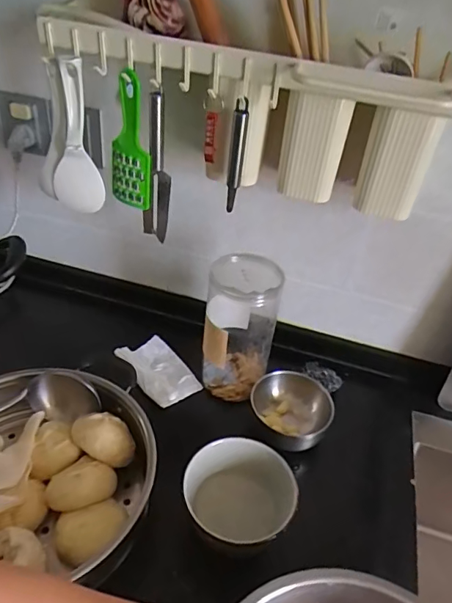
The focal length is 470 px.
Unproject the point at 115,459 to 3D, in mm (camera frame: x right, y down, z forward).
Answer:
(-129, 185, 553)

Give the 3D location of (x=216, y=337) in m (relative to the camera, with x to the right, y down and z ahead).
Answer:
(-0.014, 0.050, 0.644)

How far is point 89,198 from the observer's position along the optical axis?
0.655 metres

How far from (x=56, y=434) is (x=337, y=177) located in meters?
0.472

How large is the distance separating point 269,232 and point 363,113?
7.88 inches

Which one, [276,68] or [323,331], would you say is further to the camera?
[323,331]

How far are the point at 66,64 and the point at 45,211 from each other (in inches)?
12.23

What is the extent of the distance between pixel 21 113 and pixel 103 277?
297 mm

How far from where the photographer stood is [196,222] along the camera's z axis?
746 mm

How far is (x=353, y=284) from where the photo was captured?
71.4cm

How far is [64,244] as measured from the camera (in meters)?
0.849

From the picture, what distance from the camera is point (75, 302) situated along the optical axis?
90.7 cm

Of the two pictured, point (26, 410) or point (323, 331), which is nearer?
point (26, 410)

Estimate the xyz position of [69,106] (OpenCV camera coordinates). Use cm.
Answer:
(-20.4, -25.4, 61.5)

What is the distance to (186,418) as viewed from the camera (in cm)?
68.2

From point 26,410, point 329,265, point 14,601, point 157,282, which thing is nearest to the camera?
point 14,601

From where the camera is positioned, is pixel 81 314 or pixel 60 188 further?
pixel 81 314

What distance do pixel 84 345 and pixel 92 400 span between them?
0.307 metres

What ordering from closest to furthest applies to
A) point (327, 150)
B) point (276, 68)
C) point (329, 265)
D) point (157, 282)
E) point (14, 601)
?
point (14, 601)
point (276, 68)
point (327, 150)
point (329, 265)
point (157, 282)

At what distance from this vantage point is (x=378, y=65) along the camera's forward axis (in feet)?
1.557

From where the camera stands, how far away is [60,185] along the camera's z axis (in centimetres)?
65.3

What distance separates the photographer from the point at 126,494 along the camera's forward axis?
0.579 meters

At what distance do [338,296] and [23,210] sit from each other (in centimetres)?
55.5
